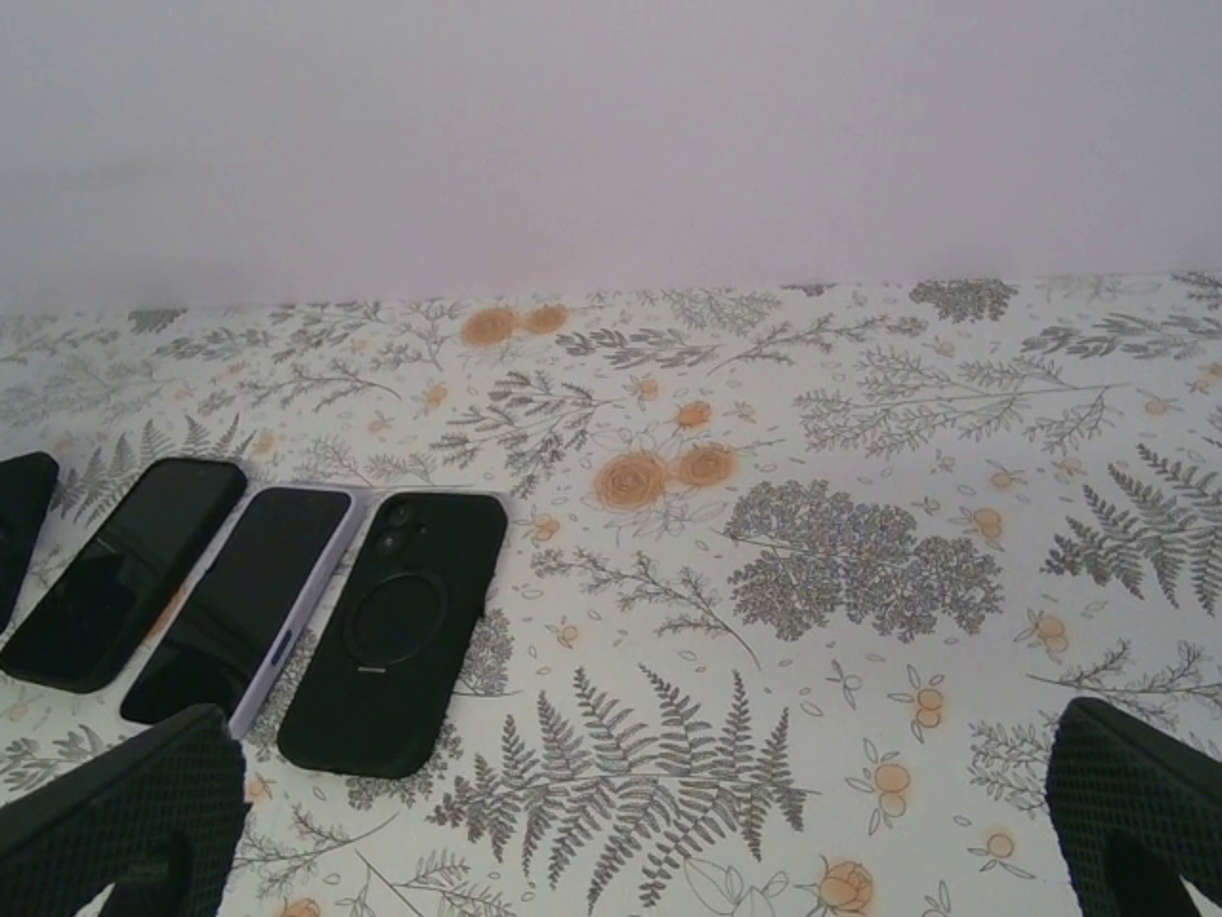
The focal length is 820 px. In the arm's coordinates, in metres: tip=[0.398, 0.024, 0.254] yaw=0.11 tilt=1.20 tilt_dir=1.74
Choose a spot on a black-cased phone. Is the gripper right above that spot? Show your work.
Black-cased phone: pixel (371, 702)
Going straight down, the gripper lands: below the image
Offset right in the image ≈ -0.175 m
Offset up in the image ≈ 0.137 m
Image right, in the arm's axes = (cos(yaw), sin(yaw)) = (cos(0.11), sin(0.11)) = (0.994, 0.110)
Image up, in the arm's axes = (-sin(yaw), cos(yaw)) = (-0.110, 0.994)
Move = offset right · image right + offset up · image up = -0.175 · (0.994, 0.110) + 0.137 · (-0.110, 0.994) = (-0.189, 0.117) m
Target = tip + move = (0.398, 0.024) + (-0.189, 0.117) = (0.209, 0.141) m
Distance to move = √((-0.189)² + 0.117²) = 0.222 m
Lined up (within 0.02 m)? 0.222 ≥ 0.02, so no
